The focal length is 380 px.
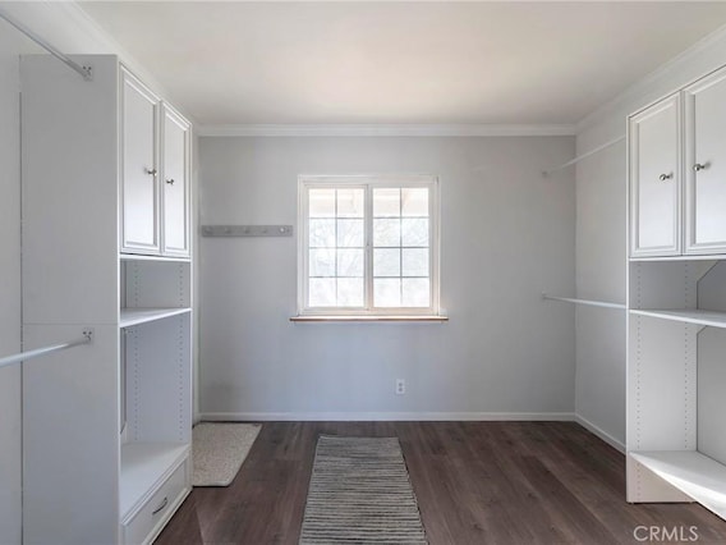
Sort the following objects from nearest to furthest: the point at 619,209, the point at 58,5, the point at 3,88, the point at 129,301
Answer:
the point at 3,88, the point at 58,5, the point at 129,301, the point at 619,209

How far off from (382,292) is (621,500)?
2.10m

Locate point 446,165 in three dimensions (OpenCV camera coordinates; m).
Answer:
(0.72, -0.91, 3.24)

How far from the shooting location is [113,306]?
155 cm

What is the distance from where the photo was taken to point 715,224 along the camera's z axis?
156 centimetres

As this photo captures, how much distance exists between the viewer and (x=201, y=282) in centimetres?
330

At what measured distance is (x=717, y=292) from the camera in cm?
193

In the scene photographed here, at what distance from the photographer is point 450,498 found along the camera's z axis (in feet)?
6.96

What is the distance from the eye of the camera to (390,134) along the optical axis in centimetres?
322

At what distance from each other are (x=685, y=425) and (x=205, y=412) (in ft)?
11.1

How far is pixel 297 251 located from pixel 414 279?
1.04 m

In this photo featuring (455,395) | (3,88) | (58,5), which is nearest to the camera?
(3,88)

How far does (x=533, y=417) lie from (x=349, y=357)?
1.65m

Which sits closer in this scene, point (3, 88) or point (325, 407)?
point (3, 88)

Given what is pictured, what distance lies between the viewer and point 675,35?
1949mm

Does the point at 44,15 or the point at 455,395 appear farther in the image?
the point at 455,395

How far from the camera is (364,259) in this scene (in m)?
3.33

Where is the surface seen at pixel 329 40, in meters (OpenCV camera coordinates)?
(-0.18, -1.22, 2.02)

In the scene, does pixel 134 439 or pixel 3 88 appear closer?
pixel 3 88

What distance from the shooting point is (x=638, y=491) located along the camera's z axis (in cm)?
203

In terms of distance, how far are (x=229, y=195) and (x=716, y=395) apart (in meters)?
3.54

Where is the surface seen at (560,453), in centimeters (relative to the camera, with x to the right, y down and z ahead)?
(139, 127, 263)

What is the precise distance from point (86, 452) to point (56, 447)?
0.12 m
